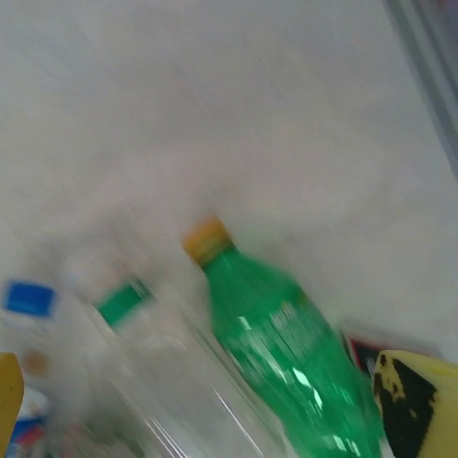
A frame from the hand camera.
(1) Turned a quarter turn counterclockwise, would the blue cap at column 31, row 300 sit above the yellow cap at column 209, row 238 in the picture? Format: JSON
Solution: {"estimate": "no"}
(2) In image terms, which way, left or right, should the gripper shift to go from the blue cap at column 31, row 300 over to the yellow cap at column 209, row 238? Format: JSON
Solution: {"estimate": "right"}
